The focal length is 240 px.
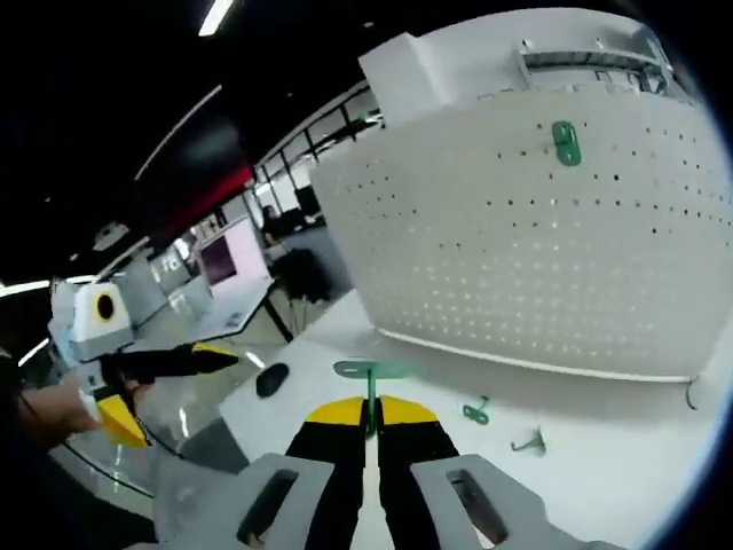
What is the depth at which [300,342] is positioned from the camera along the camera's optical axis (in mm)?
612

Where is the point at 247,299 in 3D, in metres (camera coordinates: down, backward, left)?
(0.051, -0.707, 0.394)

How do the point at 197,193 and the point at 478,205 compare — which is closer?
the point at 478,205

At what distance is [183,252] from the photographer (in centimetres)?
383.4

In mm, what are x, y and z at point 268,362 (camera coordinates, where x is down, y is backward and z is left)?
(205, -569, 266)

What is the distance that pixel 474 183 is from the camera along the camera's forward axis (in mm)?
237

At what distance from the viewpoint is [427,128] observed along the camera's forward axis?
0.231 metres

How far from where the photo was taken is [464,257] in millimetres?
300

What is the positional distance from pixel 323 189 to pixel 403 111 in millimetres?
2508

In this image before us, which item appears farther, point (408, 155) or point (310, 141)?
point (310, 141)

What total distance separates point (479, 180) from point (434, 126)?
7.9cm

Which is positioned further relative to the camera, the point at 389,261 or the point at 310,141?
the point at 310,141

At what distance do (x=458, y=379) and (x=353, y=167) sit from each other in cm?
36.8

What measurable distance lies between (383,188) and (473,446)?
37.2cm

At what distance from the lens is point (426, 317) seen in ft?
1.350

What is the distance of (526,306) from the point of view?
27.3cm

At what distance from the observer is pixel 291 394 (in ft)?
1.465

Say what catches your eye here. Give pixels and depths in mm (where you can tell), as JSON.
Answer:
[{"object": "pegboard", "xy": [550, 264], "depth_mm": 224}, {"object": "slim green hook", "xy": [369, 387]}, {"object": "white table", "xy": [619, 481]}]
